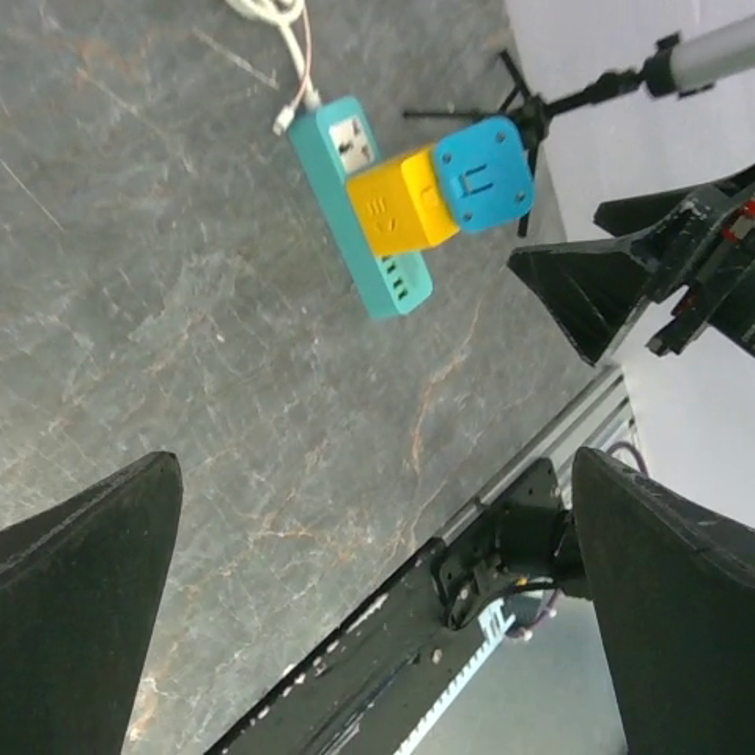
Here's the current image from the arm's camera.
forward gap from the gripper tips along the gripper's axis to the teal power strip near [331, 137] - 348 millimetres
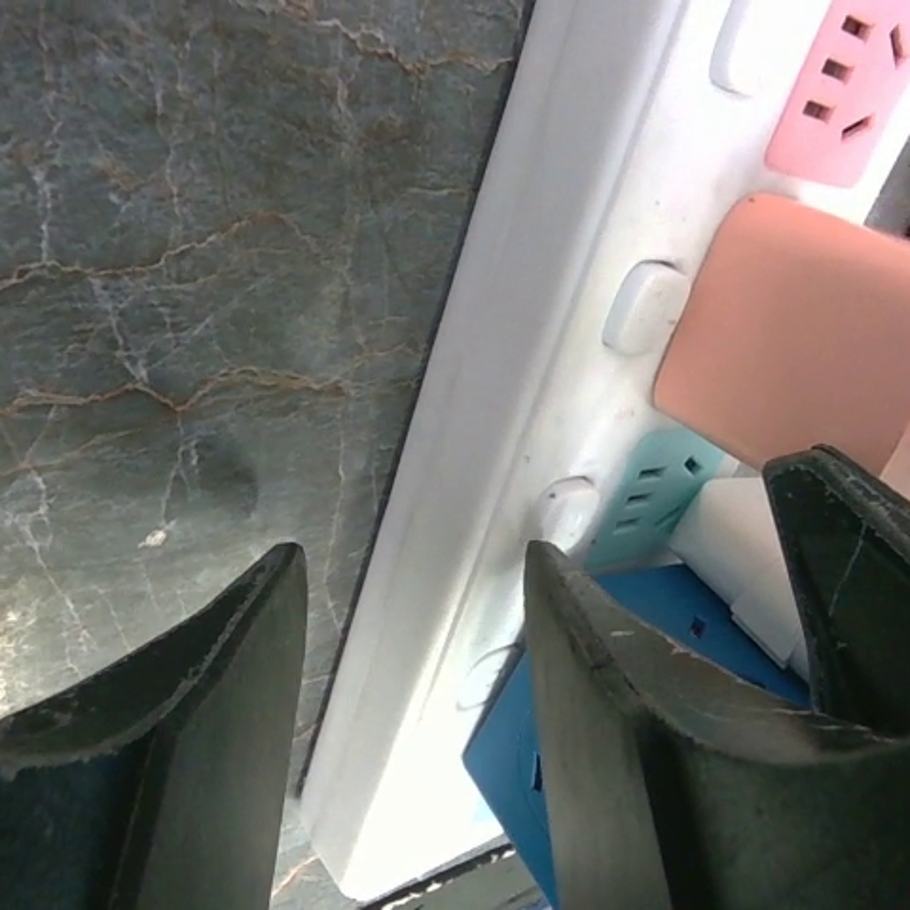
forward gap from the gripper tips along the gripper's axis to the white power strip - 25 millimetres
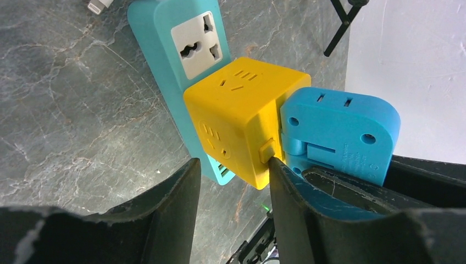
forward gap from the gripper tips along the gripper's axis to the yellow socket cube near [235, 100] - 18 millimetres
